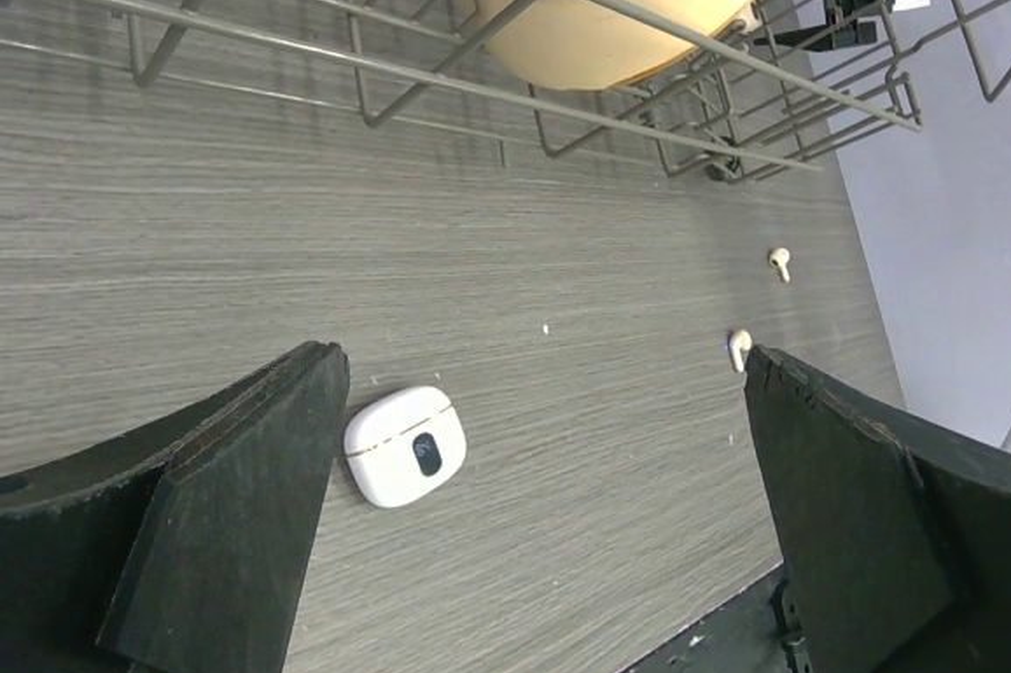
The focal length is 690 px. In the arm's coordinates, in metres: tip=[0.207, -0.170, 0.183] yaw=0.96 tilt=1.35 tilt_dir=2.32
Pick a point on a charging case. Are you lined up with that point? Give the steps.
Charging case: at (406, 443)
Where the gripper would land, going straight down: (248, 452)
Offset right in the picture ≈ 0.056 m
Offset up in the picture ≈ 0.007 m
Picture right, in the arm's axes = (cos(yaw), sin(yaw)) = (cos(0.96), sin(0.96)) = (0.574, 0.819)
Picture up, in the arm's axes = (-sin(yaw), cos(yaw)) = (-0.819, 0.574)
Move = offset right × picture right + offset up × picture up = 0.056 × (0.574, 0.819) + 0.007 × (-0.819, 0.574) = (0.026, 0.050) m
Goal = tip + move = (0.207, -0.170) + (0.026, 0.050) = (0.233, -0.120) m
Distance to move = √(0.026² + 0.050²) = 0.056 m
Lined up (within 0.02 m)? 0.056 ≥ 0.02, so no
